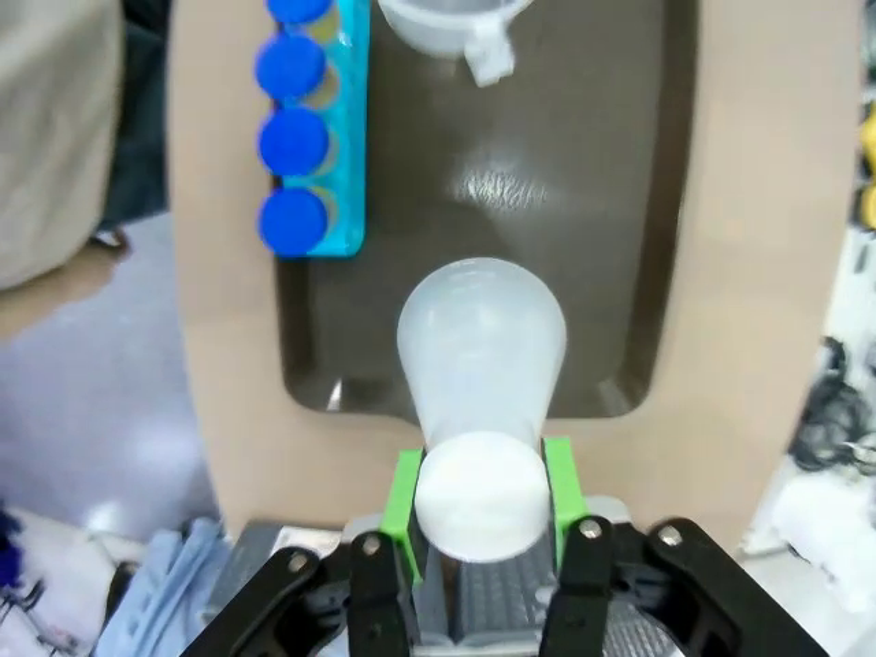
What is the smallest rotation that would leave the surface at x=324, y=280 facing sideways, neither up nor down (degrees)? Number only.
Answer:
89
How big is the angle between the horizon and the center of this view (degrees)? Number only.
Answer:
68
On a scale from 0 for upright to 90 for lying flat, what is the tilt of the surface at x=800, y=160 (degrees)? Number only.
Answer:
90
